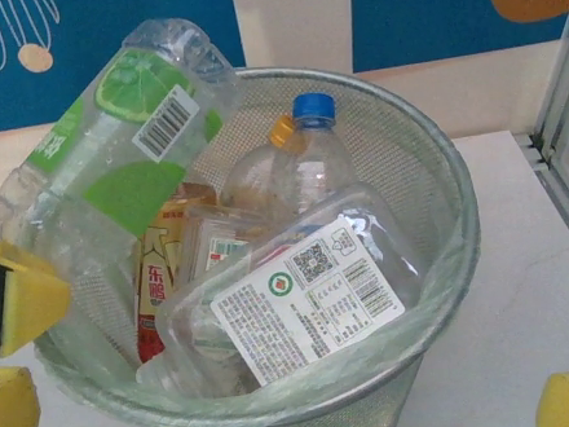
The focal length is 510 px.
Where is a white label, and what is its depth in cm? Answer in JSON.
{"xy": [321, 296], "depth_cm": 26.9}
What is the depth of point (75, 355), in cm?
25.0
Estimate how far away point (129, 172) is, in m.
0.230
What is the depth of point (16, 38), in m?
0.537
